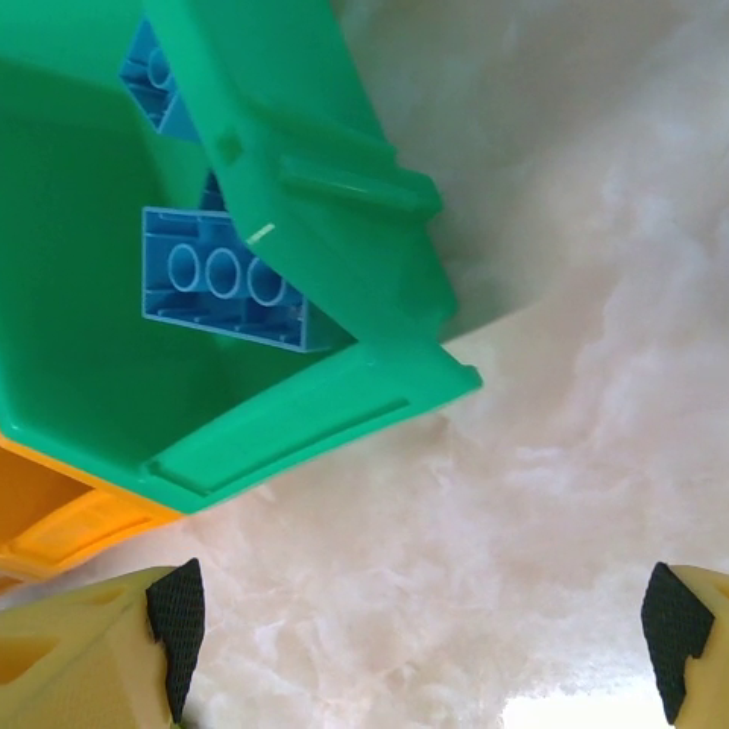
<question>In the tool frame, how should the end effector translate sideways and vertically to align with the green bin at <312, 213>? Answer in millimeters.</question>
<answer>To center the green bin at <312, 213> on the tool axis, the gripper moves 21 millimeters left and 49 millimeters up.</answer>
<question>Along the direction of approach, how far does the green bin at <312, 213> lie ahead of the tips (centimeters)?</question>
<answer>I'd say 5.0 centimeters.</answer>
